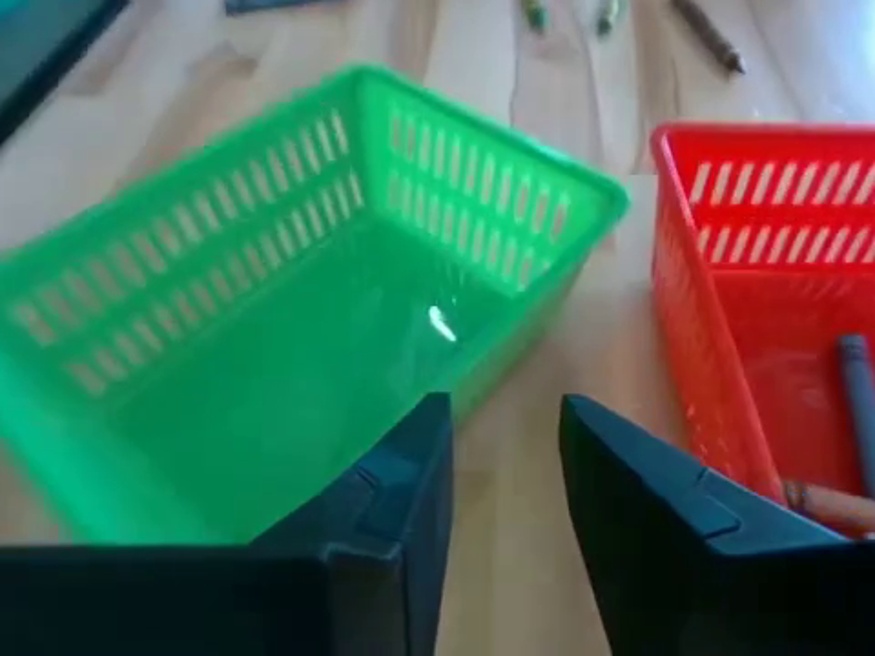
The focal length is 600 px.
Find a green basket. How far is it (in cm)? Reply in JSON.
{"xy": [194, 347], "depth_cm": 20.5}
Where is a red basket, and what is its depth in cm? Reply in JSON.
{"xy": [841, 230], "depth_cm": 20.5}
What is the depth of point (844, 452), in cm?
18.0
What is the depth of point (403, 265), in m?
0.230
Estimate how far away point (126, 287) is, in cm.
18.0
